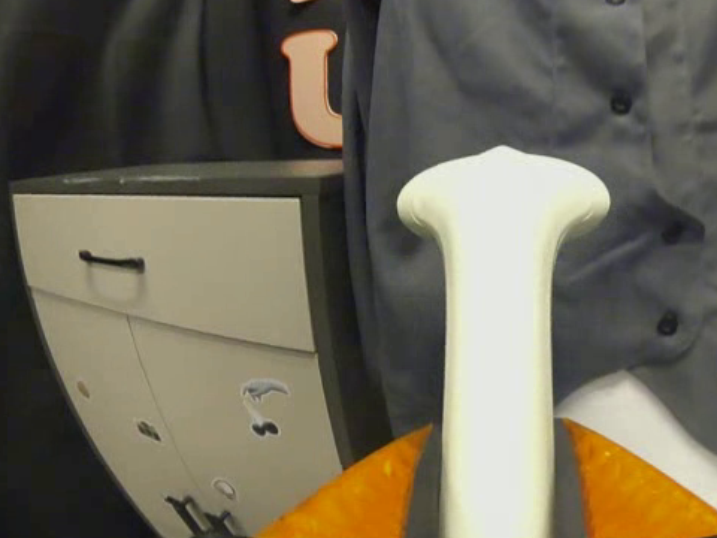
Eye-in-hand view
[request] How far is the white form at (680,444) from where the picture was taken?
[reply] 318 millimeters
[request] Which is nearer to us in this shot, the steamer at (496,393) or pixel (544,153)?
[reply] the steamer at (496,393)
[request] Is pixel (120,414) less than 1500 millimeters away from where the picture was taken? (yes/no)
[reply] yes
[request] Check if pixel (303,399) is closer to camera than pixel (303,60). (yes/no)
[reply] yes
